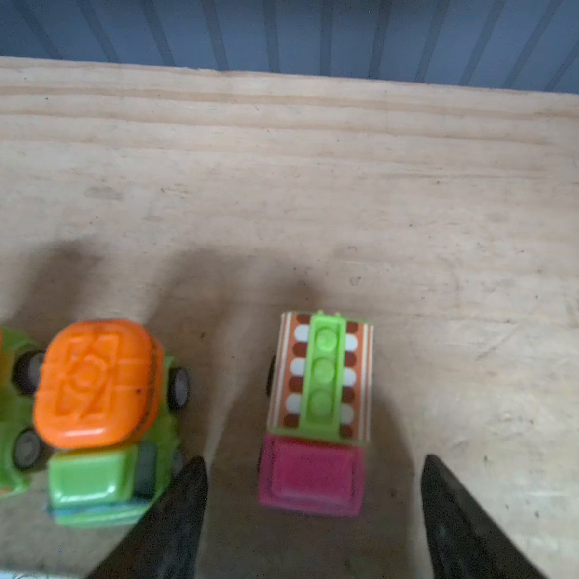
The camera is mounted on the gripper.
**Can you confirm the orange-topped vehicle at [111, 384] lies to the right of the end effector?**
no

